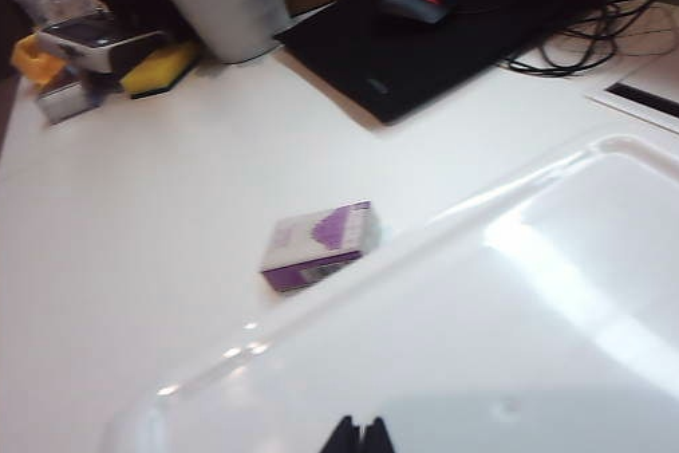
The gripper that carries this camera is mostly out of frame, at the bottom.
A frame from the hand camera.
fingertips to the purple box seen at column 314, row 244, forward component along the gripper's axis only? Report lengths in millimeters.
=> ~278 mm
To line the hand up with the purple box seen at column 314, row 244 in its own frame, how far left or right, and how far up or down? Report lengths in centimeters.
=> left by 7.0 cm, down by 15.8 cm
